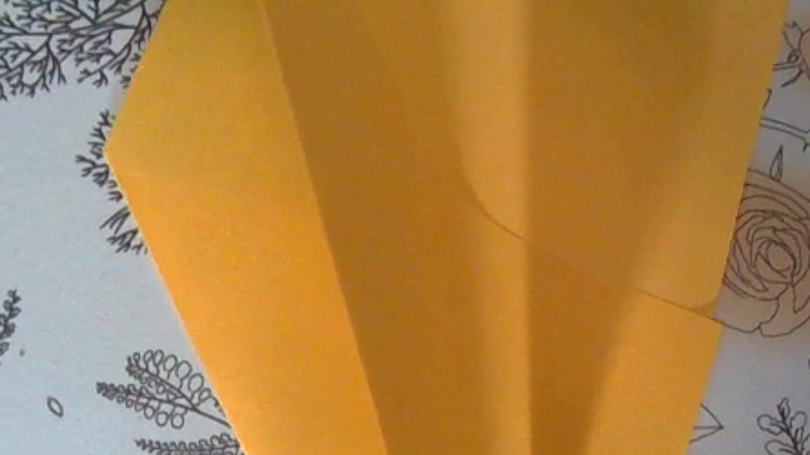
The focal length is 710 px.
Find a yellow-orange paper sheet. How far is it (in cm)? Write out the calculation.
Location: (434, 133)
Edge pixels: (125, 192), (709, 319)
Apparent span = √((709 - 125)² + (319 - 192)²) = 598 px
True span ≈ 9.2 cm
Depth = focal length · true span / apparent span = 710 · 9.2 / 598 = 10.9 cm
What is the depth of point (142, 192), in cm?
10.9
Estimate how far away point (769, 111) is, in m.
0.117
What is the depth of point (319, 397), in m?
0.103
